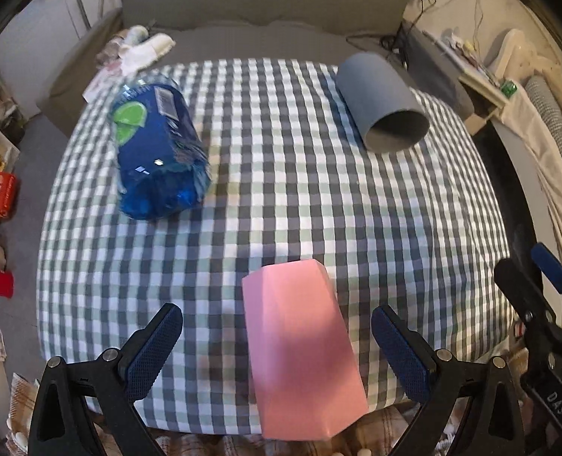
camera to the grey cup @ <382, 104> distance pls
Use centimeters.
Depth: 16.3 centimetres.
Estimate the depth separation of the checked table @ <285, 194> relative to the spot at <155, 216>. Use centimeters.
3.0 centimetres.
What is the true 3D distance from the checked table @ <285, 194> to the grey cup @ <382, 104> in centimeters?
My estimate is 11.7 centimetres.
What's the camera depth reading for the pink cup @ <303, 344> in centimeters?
It's 10.4 centimetres away.
